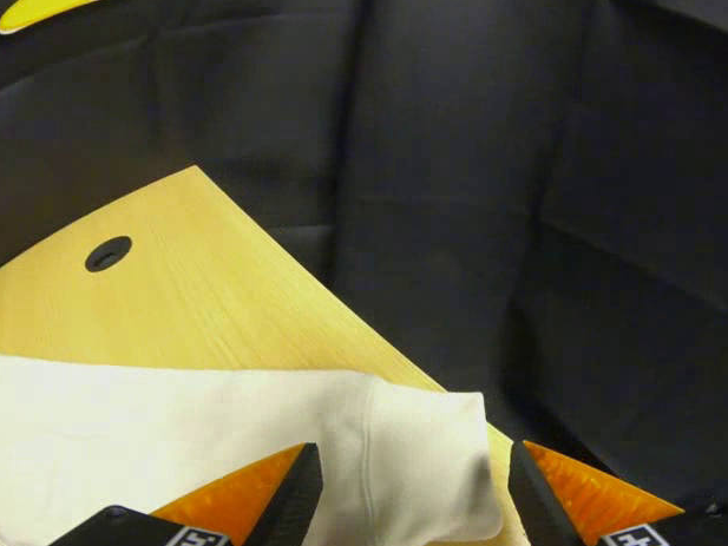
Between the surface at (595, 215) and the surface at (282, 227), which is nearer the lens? surface at (595, 215)
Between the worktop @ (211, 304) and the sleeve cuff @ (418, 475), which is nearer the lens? sleeve cuff
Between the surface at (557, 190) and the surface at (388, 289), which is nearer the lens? surface at (557, 190)
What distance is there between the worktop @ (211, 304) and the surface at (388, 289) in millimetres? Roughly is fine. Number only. 273
